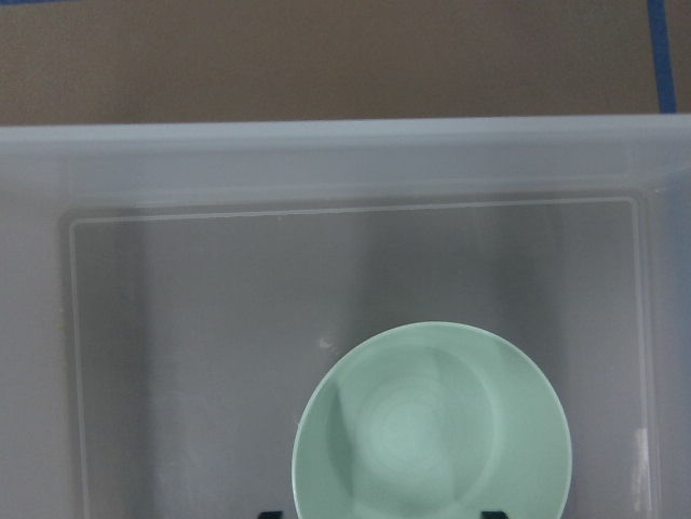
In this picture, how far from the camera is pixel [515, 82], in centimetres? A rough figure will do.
About 27 cm from the camera.

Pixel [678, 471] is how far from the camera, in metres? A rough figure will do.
Somewhere near 0.27 m.

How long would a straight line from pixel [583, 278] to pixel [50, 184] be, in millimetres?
My estimate is 262 mm.

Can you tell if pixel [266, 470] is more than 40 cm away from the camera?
No

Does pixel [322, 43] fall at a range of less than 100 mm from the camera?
No

